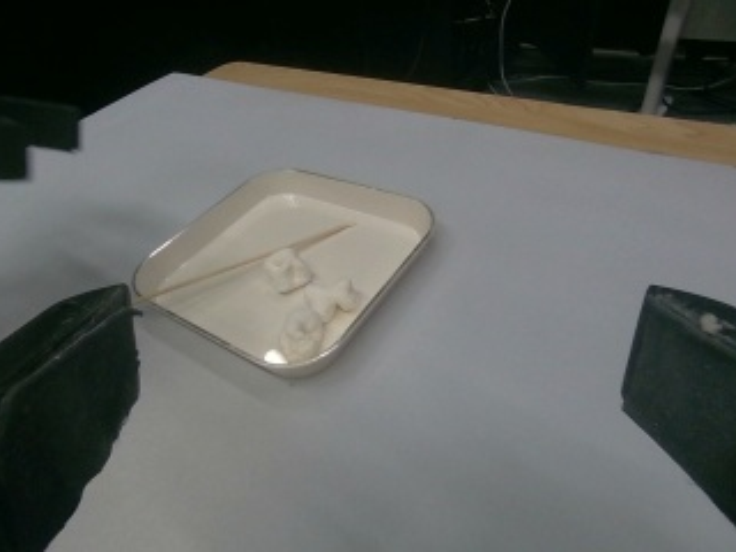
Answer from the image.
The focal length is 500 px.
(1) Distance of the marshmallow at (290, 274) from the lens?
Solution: 30.0 cm
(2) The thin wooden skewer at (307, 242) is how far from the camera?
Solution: 33.1 cm
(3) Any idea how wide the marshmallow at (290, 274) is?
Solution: 2.4 cm
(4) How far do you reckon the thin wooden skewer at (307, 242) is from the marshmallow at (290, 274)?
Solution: 3.8 cm
